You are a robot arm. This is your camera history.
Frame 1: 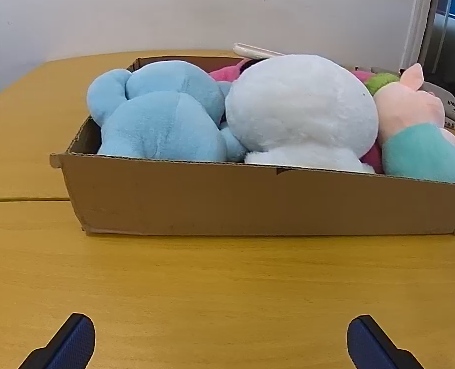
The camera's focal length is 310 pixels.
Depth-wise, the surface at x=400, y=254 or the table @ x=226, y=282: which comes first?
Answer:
Between the surface at x=400, y=254 and the table @ x=226, y=282, the lens is nearest to the table @ x=226, y=282.
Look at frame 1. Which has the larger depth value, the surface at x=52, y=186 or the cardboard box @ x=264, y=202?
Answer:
When the surface at x=52, y=186 and the cardboard box @ x=264, y=202 are compared by camera distance, the farther is the surface at x=52, y=186.
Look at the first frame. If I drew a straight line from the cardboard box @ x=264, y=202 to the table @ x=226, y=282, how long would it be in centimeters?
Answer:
A straight line from the cardboard box @ x=264, y=202 to the table @ x=226, y=282 would be 7.3cm long.
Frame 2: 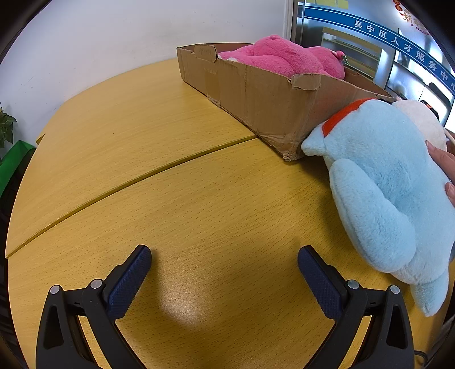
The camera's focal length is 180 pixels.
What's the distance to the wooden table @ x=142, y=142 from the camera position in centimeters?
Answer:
The range from the camera to the wooden table @ x=142, y=142 is 18.7cm.
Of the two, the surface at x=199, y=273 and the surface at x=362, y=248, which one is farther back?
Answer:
As for the surface at x=199, y=273 and the surface at x=362, y=248, the farther away is the surface at x=199, y=273.
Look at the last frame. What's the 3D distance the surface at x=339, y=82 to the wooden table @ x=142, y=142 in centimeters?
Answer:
Between the surface at x=339, y=82 and the wooden table @ x=142, y=142, the distance is 21.3cm.
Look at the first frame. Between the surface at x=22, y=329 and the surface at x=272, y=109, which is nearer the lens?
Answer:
Comparing how far the surface at x=272, y=109 and the surface at x=22, y=329 are from the camera, the nearer is the surface at x=22, y=329.
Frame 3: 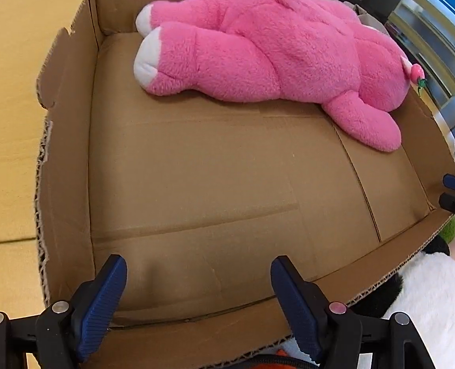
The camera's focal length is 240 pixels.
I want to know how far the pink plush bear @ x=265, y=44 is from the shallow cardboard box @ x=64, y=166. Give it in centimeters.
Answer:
The Euclidean distance from the pink plush bear @ x=265, y=44 to the shallow cardboard box @ x=64, y=166 measures 19.2cm.
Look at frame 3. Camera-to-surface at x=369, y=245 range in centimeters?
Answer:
The surface at x=369, y=245 is at a depth of 21.8cm.
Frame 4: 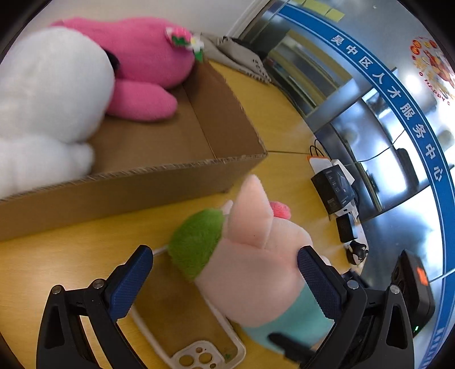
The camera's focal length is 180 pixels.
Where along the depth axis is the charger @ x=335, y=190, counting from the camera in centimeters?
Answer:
The camera sees the charger @ x=335, y=190 at a depth of 33.6cm.
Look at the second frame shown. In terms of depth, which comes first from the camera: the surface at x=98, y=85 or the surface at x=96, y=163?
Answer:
Between the surface at x=96, y=163 and the surface at x=98, y=85, the nearer to the camera turns out to be the surface at x=96, y=163.
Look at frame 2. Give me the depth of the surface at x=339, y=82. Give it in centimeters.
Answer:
The camera depth at the surface at x=339, y=82 is 9.6cm.
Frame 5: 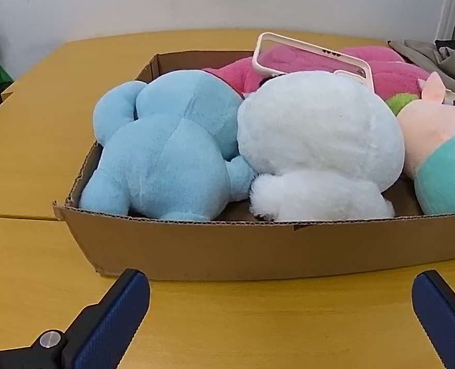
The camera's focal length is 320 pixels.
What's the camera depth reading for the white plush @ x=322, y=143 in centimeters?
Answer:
In camera coordinates, the white plush @ x=322, y=143 has a depth of 23.5cm.
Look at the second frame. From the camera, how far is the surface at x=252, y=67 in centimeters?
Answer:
The surface at x=252, y=67 has a depth from the camera of 12.8cm.
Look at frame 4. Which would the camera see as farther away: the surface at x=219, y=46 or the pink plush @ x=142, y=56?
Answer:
Seen from the camera, of the surface at x=219, y=46 and the pink plush @ x=142, y=56 the further one is the surface at x=219, y=46.
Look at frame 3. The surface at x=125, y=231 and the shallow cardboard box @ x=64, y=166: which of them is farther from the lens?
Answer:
Between the surface at x=125, y=231 and the shallow cardboard box @ x=64, y=166, the greater distance from the camera belongs to the surface at x=125, y=231.
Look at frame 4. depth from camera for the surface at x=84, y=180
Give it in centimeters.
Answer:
The estimated depth of the surface at x=84, y=180 from the camera is 7.2cm.
